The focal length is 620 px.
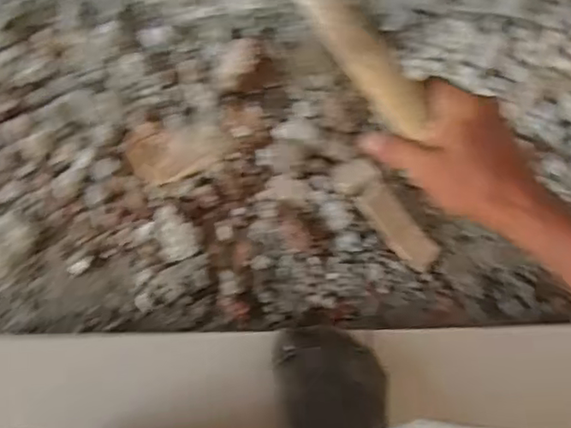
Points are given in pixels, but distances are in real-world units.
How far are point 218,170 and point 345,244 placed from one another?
0.144 metres

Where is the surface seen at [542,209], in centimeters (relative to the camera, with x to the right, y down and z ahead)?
(16.4, -0.3, 40.2)

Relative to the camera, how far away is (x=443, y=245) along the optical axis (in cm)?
64.9

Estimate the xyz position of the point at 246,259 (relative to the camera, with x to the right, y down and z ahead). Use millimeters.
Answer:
(-37, 44, 590)

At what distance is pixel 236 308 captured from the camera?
1.906 ft

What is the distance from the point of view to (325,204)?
2.008 ft

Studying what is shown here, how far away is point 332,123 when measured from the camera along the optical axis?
0.622m

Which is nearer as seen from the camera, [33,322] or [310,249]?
[33,322]

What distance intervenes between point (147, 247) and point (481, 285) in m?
0.346

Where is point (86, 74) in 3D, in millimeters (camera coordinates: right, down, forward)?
(-186, -130, 574)

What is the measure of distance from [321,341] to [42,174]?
295 mm

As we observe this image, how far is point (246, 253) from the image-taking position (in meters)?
0.590

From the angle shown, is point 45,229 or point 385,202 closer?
point 45,229

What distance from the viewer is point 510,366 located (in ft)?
1.604

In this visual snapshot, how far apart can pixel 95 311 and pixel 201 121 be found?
0.201 metres

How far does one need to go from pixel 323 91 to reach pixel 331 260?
0.170m

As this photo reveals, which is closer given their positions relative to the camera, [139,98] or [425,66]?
[139,98]

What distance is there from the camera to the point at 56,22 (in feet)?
1.849

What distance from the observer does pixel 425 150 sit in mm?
433

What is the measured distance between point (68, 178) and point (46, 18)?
148 millimetres

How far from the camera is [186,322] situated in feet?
1.888
